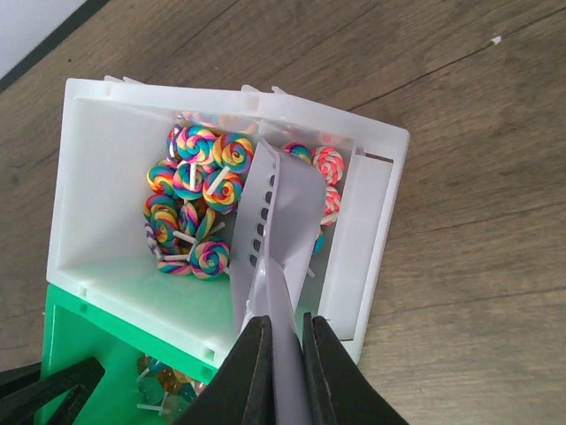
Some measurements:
- depth reading for pixel x=377, y=53: 194 mm
- depth at pixel x=427, y=19: 182 mm
- range to pixel x=561, y=150: 160 mm
- camera range to pixel x=98, y=192: 204 mm
- pixel x=531, y=249 camera range: 167 mm
- pixel x=500, y=212 range from camera: 172 mm
- pixel x=374, y=40 depth estimate: 195 mm
- est. distance pixel x=427, y=19 to pixel x=500, y=212: 108 mm
